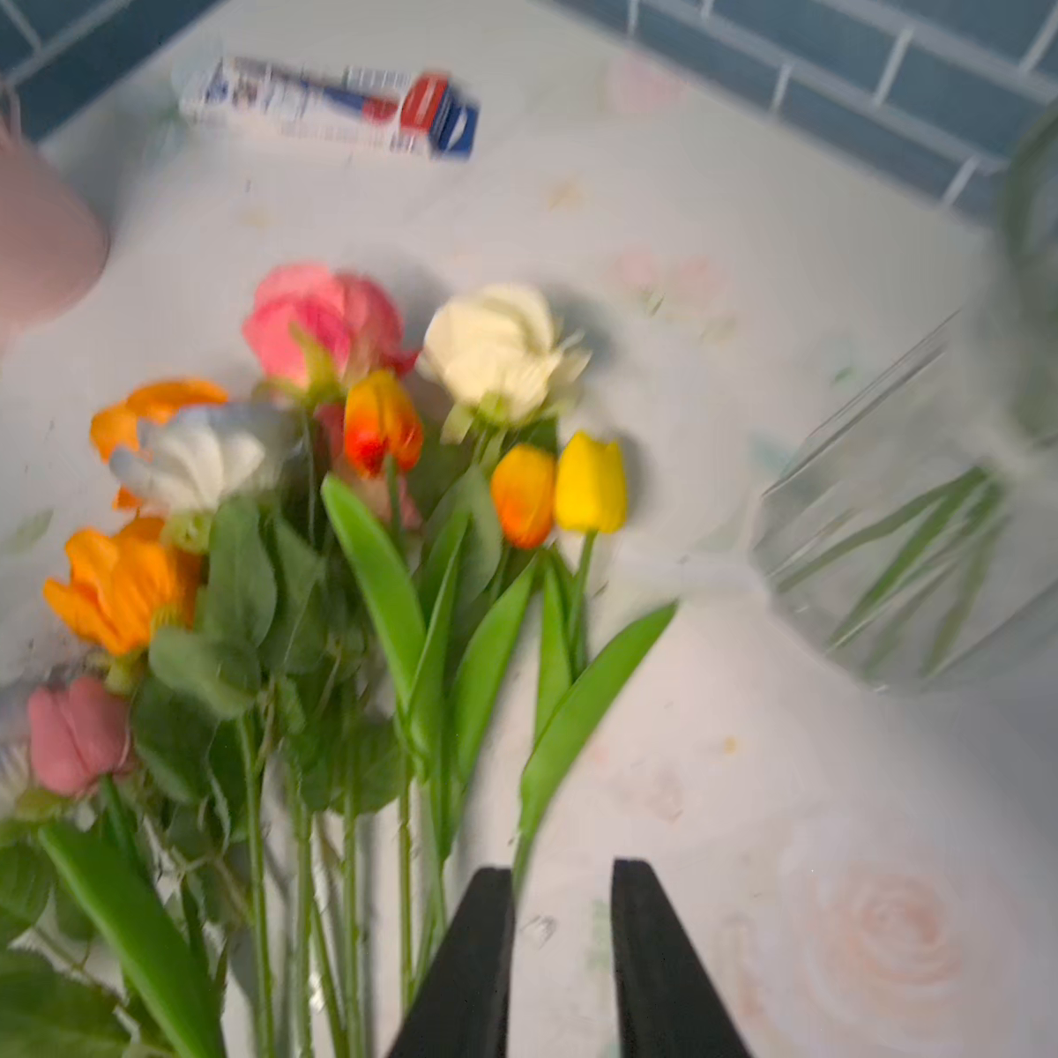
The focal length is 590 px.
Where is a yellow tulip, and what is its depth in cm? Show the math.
Position in the image: (588, 468)
Endpoints: (556, 482), (625, 482)
Size in the image = 625 - 556 = 69 px
True size ~ 3.0 cm
Distance from the camera = focal length * true size / size in the image = 590 * 3.0 / 69 = 25.7 cm
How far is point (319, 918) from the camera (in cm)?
24.3
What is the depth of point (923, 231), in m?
0.342
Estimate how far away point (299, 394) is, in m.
0.237
